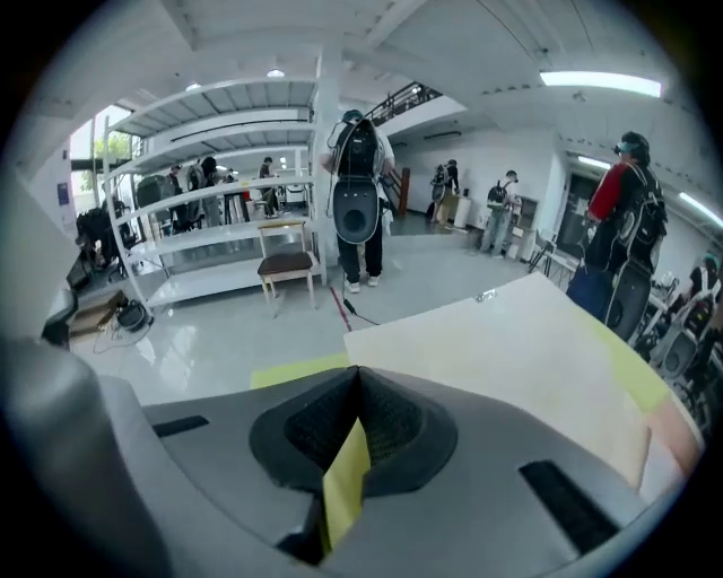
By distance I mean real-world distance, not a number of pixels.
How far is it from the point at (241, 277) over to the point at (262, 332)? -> Around 0.71 metres.
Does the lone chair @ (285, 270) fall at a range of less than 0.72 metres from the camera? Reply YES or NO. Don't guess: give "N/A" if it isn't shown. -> NO.
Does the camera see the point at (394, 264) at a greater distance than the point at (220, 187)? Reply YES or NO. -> YES.
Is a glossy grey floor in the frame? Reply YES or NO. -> YES.
